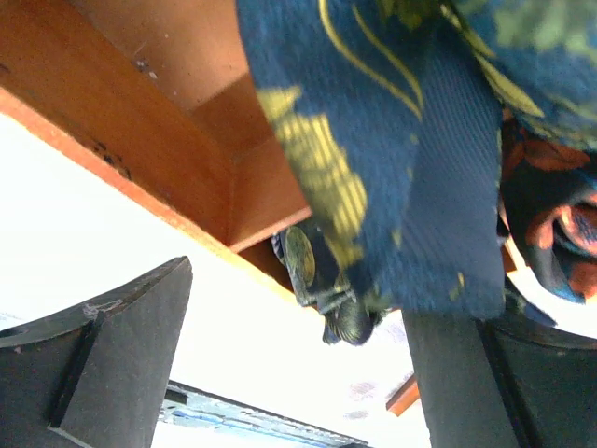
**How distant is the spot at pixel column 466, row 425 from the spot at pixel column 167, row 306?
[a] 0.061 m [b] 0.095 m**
[b] 0.095 m

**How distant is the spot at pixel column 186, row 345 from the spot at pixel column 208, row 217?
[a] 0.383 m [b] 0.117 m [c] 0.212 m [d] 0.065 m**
[c] 0.212 m

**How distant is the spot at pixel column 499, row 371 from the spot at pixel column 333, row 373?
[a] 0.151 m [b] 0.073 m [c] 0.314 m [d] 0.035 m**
[c] 0.314 m

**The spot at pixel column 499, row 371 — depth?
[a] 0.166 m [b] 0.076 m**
[b] 0.076 m

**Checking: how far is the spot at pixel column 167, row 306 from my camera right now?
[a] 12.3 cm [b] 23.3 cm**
[a] 12.3 cm

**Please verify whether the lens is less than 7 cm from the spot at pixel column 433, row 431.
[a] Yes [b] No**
[b] No

